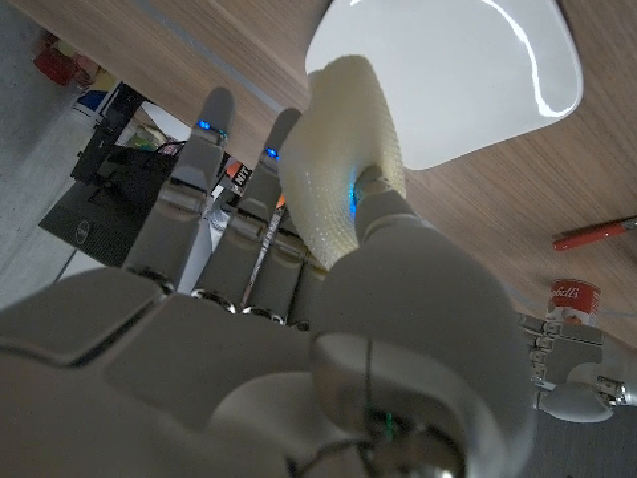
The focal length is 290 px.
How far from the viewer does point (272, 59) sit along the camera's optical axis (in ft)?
1.195

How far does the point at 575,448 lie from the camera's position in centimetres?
138.3

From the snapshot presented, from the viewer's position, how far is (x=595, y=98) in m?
0.260

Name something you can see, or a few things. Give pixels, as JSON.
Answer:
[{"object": "sponge", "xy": [339, 158]}]

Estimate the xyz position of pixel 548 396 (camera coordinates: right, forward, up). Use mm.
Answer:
(286, 367, -181)

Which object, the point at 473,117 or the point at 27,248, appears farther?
the point at 27,248

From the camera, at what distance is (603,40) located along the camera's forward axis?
0.733ft

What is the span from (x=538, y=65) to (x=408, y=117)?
12.1 cm

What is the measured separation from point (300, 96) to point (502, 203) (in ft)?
1.031

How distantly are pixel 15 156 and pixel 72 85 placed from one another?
26.8 cm

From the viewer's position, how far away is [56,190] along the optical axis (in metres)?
1.239

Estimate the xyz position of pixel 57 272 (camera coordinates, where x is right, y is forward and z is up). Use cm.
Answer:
(-170.9, 188.8, -20.6)

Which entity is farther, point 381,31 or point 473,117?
point 473,117

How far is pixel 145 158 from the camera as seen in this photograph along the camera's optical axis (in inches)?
37.00

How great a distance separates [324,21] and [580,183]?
0.324 meters

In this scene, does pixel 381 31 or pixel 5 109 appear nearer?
pixel 381 31

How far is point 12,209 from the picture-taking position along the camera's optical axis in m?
1.046

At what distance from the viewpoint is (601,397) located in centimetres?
33.3
